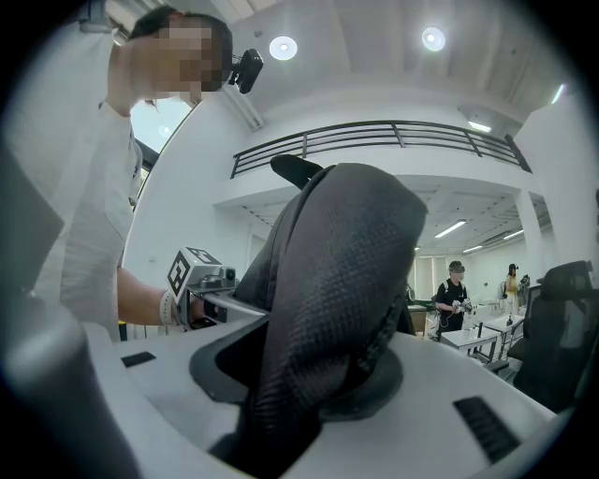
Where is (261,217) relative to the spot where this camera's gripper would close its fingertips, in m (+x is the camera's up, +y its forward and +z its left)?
(0.702, 3.532, 1.033)

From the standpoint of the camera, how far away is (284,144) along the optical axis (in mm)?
2397

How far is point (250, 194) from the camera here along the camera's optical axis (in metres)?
2.100

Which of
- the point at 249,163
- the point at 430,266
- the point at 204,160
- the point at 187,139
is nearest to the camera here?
the point at 187,139

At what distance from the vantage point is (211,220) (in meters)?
2.442

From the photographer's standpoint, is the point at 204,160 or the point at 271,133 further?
the point at 271,133

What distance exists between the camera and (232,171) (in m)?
2.813

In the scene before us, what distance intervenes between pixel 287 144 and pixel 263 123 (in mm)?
1818

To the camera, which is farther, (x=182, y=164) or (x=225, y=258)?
(x=225, y=258)

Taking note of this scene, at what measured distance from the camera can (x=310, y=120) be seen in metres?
2.530

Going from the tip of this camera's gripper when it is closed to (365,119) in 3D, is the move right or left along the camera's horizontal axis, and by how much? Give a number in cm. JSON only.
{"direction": "right", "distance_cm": 122.8}

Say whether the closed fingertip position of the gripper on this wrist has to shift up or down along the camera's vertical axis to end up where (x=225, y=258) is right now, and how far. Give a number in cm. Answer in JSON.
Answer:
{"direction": "down", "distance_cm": 30.2}

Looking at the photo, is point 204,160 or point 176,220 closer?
point 176,220

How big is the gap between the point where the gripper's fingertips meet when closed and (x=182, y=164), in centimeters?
297.5

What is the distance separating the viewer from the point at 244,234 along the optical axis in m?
3.317

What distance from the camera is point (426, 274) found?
5101mm

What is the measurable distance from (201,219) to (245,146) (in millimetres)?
2311

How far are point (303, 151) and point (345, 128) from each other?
89.6cm

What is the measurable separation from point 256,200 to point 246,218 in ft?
4.023

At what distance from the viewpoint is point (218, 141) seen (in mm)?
2417

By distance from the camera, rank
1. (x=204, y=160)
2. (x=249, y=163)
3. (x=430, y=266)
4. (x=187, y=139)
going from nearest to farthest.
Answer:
(x=187, y=139) < (x=204, y=160) < (x=249, y=163) < (x=430, y=266)

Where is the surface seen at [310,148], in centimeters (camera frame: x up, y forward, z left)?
(163.0, 218.2, -16.6)

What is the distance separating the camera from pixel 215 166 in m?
2.446

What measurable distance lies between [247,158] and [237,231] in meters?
1.667

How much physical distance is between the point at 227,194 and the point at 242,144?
1.848 meters

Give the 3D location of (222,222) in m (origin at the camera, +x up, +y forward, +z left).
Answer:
(0.410, 2.691, 1.628)

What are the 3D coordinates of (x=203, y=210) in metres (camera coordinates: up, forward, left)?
(0.592, 2.279, 1.801)
